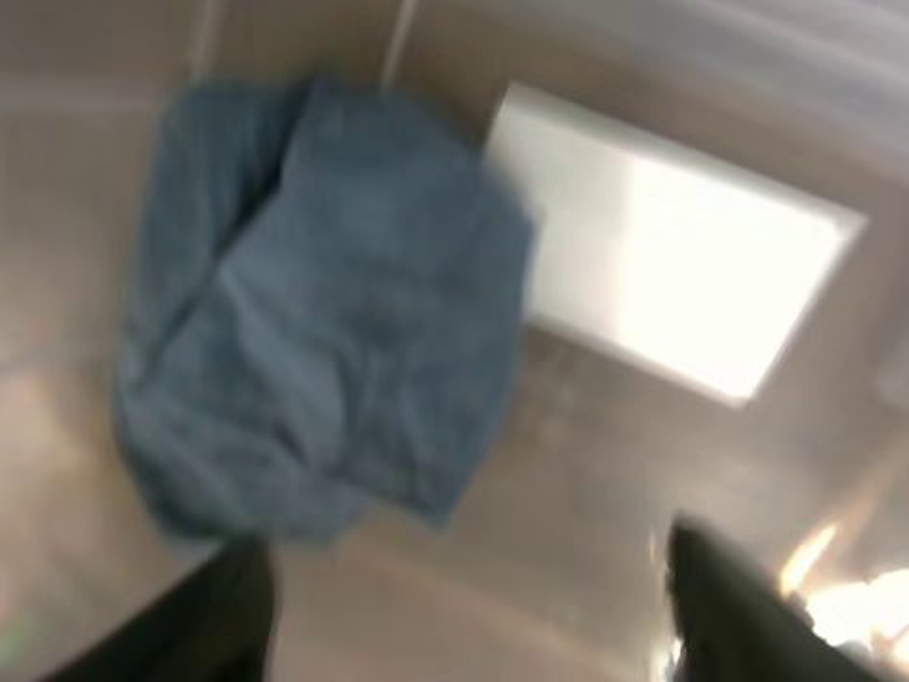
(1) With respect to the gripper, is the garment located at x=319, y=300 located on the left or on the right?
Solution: left
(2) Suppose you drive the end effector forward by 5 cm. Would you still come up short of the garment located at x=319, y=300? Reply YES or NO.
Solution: YES
